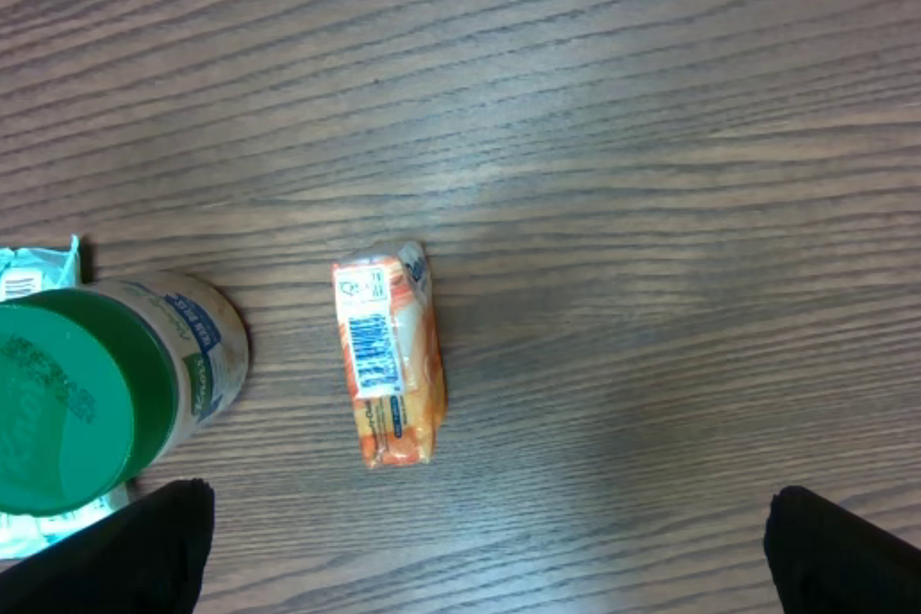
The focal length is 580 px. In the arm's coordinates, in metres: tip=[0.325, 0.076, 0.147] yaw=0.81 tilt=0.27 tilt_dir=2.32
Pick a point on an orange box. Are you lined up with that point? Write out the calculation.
Orange box: at (384, 306)
Spot straight below the gripper: (489, 326)
Gap right in the picture ~ -0.034 m
Gap up in the picture ~ 0.017 m
Picture right, in the arm's axes = (cos(yaw), sin(yaw)) = (cos(0.81), sin(0.81)) = (0.689, 0.724)
Picture up, in the arm's axes = (-sin(yaw), cos(yaw)) = (-0.724, 0.689)
Move = gap right * picture right + gap up * picture up = -0.034 * (0.689, 0.724) + 0.017 * (-0.724, 0.689) = (-0.036, -0.013) m
Goal = tip + move = (0.325, 0.076) + (-0.036, -0.013) = (0.289, 0.063) m
Length of the move = sqrt((-0.036)**2 + (-0.013)**2) = 0.038 m
Lined up (within 0.02 m)? 0.038 >= 0.02, so no
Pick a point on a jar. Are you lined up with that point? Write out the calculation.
Jar: at (82, 373)
Spot straight below the gripper: (489, 326)
Gap right in the picture ~ -0.118 m
Gap up in the picture ~ 0.002 m
Picture right, in the arm's axes = (cos(yaw), sin(yaw)) = (cos(0.81), sin(0.81)) = (0.689, 0.724)
Picture up, in the arm's axes = (-sin(yaw), cos(yaw)) = (-0.724, 0.689)
Move = gap right * picture right + gap up * picture up = -0.118 * (0.689, 0.724) + 0.002 * (-0.724, 0.689) = (-0.083, -0.084) m
Goal = tip + move = (0.325, 0.076) + (-0.083, -0.084) = (0.242, -0.008) m
Length of the move = sqrt((-0.083)**2 + (-0.084)**2) = 0.118 m
Lined up (within 0.02 m)? 0.118 >= 0.02, so no
